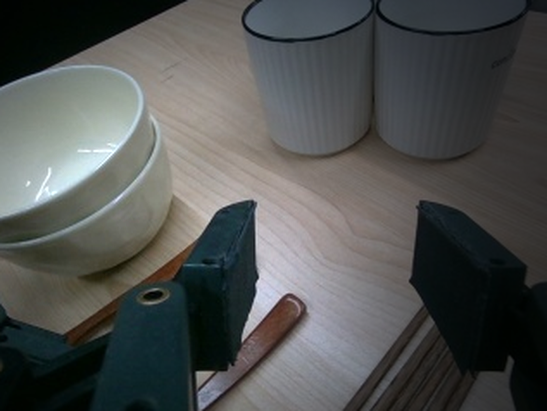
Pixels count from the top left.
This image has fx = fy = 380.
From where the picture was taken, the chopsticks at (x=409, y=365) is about 17.4cm away.
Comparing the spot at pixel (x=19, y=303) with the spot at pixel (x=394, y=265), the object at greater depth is the spot at pixel (x=19, y=303).
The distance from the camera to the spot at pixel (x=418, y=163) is 26.3cm.
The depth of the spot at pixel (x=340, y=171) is 27.2cm.
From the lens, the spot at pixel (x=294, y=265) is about 22.8cm away.
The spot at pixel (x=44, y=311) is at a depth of 24.2cm.
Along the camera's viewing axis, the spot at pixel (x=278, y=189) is 27.2cm out.
